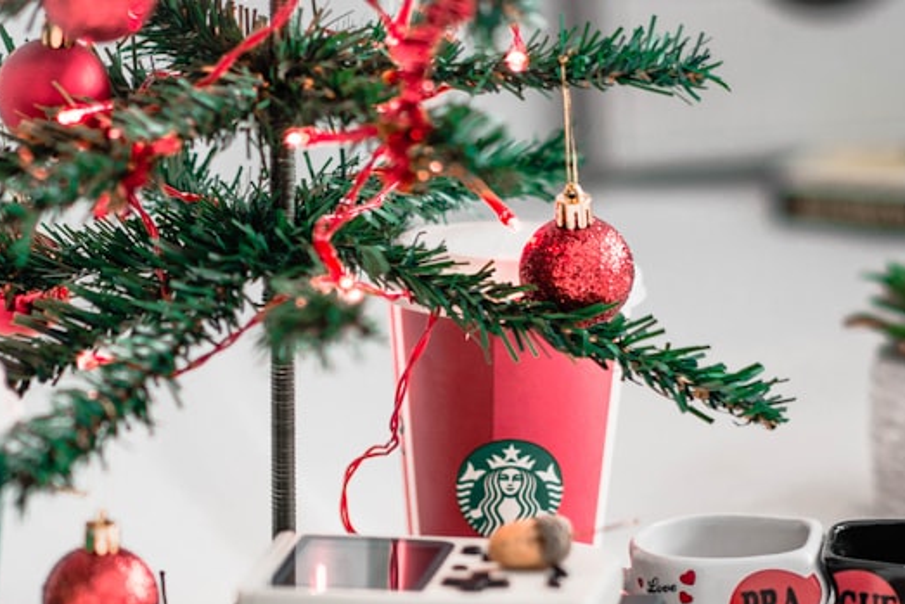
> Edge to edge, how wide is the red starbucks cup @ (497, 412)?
8.0 cm, roughly.
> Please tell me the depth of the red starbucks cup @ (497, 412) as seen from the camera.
The red starbucks cup @ (497, 412) sits about 119.6 cm away.
